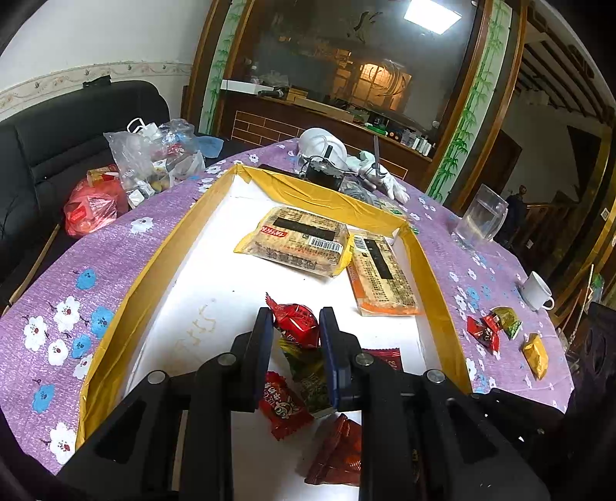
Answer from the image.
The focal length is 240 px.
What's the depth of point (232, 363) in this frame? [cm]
7.6

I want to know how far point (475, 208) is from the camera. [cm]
39.5

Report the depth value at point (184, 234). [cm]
16.7

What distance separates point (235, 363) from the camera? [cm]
7.6

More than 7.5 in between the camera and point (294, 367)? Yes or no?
no

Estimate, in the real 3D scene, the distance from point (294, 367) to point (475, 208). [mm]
496

